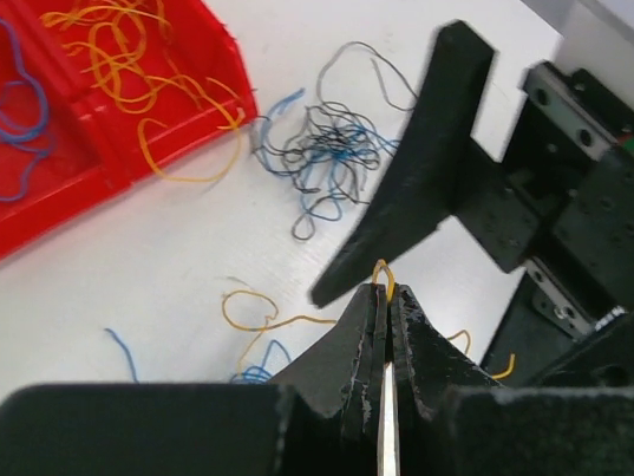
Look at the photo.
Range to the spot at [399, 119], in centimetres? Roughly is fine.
approx. 53 cm

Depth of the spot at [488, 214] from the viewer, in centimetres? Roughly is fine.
approx. 21 cm

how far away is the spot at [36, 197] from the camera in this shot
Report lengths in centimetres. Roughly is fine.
approx. 39 cm

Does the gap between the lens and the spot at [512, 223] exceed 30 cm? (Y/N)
N

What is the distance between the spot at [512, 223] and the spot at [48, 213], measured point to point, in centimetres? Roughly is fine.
approx. 34 cm

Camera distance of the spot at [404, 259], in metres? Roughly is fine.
approx. 0.49 m

